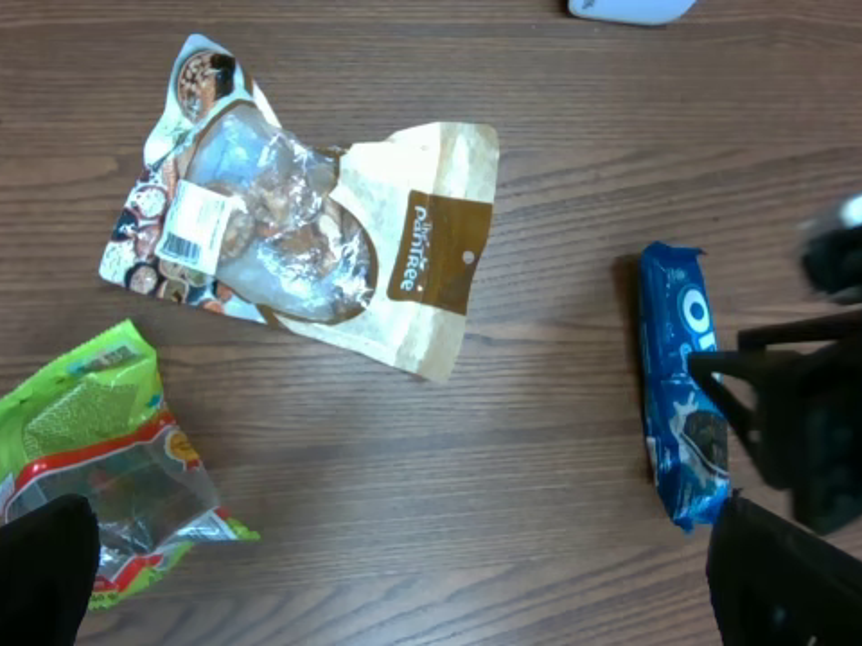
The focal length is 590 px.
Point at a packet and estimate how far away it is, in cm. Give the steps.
Position in the image: (686, 427)
Endpoints: (669, 247), (694, 522)
Size in the image = √((694 − 669)² + (522 − 247)²) = 276 px
True size ≈ 18.4 cm
Distance = focal length × true size ÷ size in the image = 590 × 18.4 ÷ 276 = 39.3 cm
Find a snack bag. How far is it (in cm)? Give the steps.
Position in the image: (311, 241)
Endpoints: (144, 156), (476, 261)
Size in the image = √((476 − 144)² + (261 − 156)²) = 348 px
True size ≈ 21.3 cm
Distance = focal length × true size ÷ size in the image = 590 × 21.3 ÷ 348 = 36.1 cm
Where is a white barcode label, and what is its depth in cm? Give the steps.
Position in the image: (191, 232)
Endpoints: (183, 264), (209, 191)
Size in the image = √((209 − 183)² + (264 − 191)²) = 77 px
True size ≈ 4.6 cm
Distance = focal length × true size ÷ size in the image = 590 × 4.6 ÷ 77 = 35.2 cm
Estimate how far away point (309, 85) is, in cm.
38.8
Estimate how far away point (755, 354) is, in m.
0.273
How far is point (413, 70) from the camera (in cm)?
39.9
